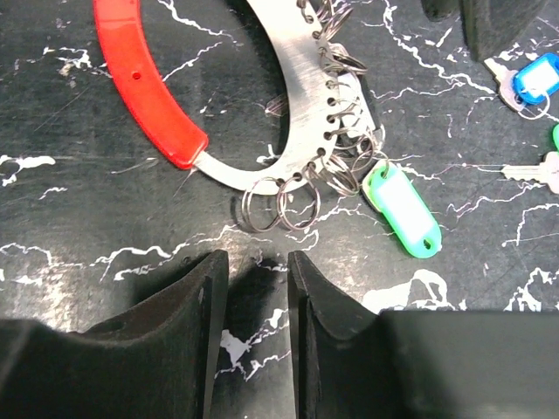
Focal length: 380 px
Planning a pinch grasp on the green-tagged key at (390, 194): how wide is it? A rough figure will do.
About 2 centimeters.
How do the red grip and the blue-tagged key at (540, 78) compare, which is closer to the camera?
The red grip.
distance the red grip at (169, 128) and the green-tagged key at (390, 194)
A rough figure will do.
About 10 centimeters.
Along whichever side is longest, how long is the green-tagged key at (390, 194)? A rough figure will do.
About 5 centimeters.
